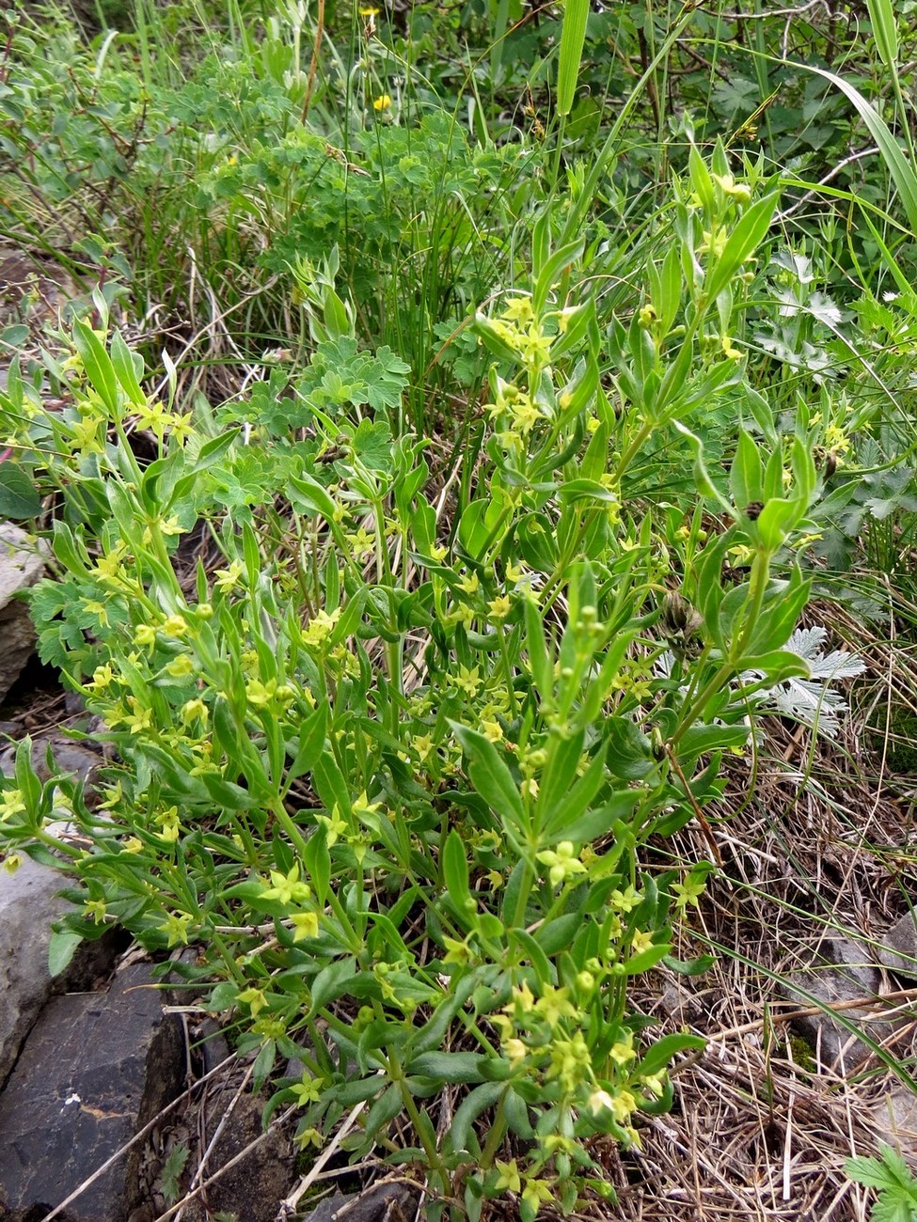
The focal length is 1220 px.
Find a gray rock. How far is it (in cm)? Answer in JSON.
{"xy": [832, 989], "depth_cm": 60.1}
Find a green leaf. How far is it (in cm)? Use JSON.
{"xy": [490, 775], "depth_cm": 37.7}
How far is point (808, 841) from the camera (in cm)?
66.2
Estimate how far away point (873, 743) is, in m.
0.711
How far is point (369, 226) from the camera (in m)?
0.750
